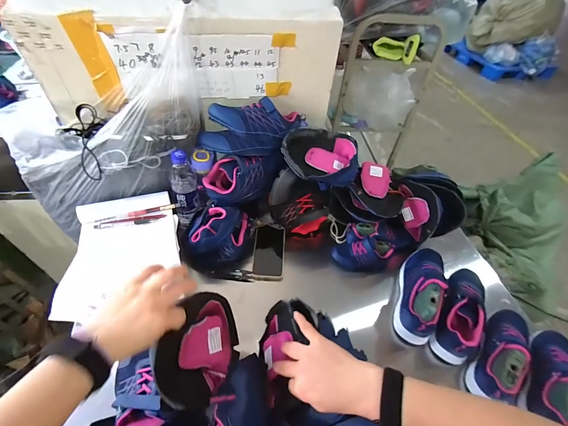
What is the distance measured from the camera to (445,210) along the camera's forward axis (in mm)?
673

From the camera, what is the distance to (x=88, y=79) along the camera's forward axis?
597 mm

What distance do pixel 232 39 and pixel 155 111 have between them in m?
0.220

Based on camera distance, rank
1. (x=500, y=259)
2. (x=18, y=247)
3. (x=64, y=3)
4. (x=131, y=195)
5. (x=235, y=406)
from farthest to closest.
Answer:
(x=500, y=259), (x=18, y=247), (x=131, y=195), (x=64, y=3), (x=235, y=406)

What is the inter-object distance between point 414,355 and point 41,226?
1262mm

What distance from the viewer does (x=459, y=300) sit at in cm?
58.4

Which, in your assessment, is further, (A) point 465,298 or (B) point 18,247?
(B) point 18,247

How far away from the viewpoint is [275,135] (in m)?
0.653

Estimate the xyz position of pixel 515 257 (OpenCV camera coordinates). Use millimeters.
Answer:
(945, 184, 1140)

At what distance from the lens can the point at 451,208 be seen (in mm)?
663

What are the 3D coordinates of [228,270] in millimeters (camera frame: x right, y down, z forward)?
(-136, 139, 679)

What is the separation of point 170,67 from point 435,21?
79.4 cm

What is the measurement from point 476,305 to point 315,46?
65.9cm

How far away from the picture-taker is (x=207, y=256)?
26.54 inches

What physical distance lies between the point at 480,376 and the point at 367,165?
1.632 feet

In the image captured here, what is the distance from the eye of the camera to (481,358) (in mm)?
553

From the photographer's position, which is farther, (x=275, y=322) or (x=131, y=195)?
(x=131, y=195)

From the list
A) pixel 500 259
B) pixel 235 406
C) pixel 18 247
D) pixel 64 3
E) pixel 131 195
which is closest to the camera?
pixel 235 406

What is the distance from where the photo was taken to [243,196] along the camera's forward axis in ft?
2.180

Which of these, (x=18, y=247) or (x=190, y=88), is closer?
(x=190, y=88)

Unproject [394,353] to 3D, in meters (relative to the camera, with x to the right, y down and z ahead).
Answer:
(0.248, 0.314, 0.624)

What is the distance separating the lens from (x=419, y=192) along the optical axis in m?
0.686

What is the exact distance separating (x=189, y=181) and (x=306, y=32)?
432 millimetres
